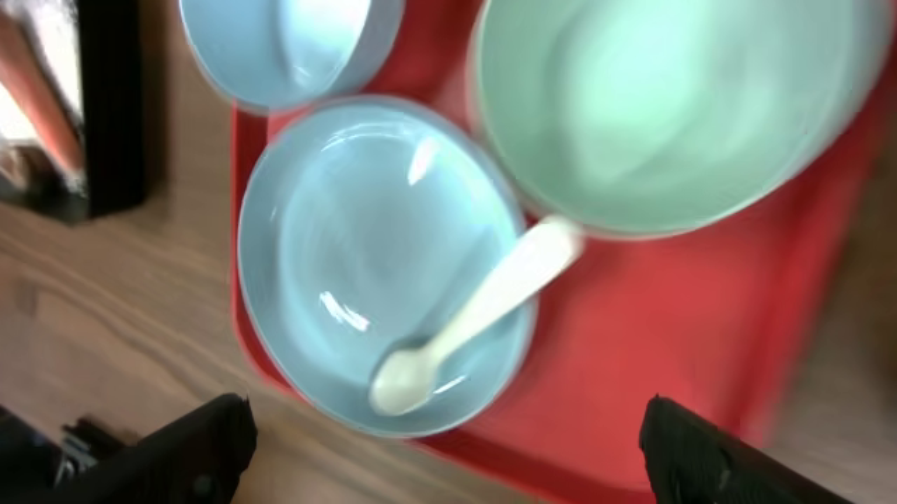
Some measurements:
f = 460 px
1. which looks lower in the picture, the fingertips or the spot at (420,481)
The spot at (420,481)
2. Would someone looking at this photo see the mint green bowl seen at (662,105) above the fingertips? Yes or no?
Yes
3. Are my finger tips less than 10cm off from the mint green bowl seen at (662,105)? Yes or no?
No
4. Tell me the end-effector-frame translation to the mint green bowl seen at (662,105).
Right by 9.2cm, up by 4.8cm and forward by 12.9cm
